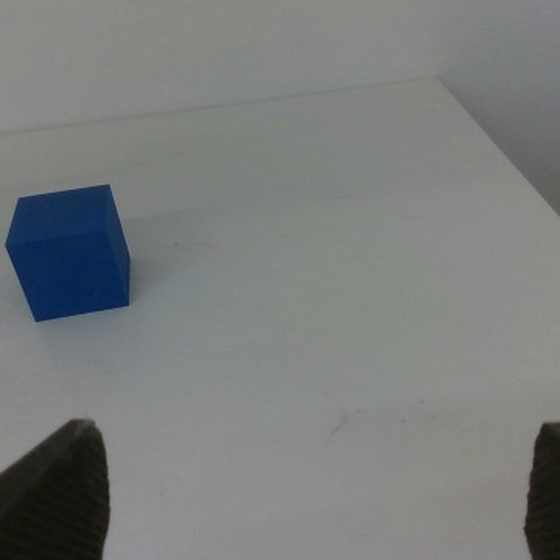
gap fingertips the blue cube at (69, 254): 27.3 cm
